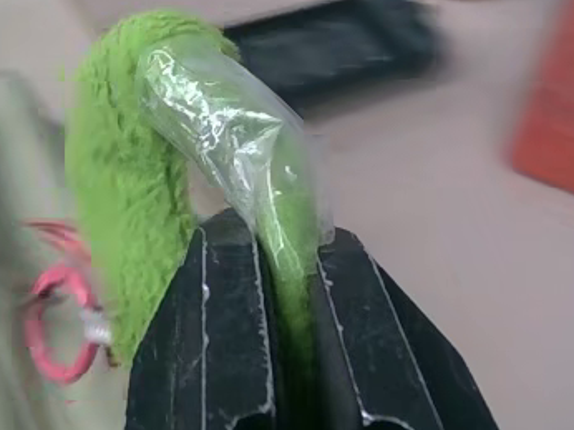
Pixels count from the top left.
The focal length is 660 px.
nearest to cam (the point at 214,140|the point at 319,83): the point at 214,140
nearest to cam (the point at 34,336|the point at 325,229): the point at 325,229
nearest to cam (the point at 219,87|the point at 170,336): the point at 170,336
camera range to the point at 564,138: 405 mm
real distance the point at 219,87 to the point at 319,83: 347 mm
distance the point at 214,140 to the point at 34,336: 103 mm
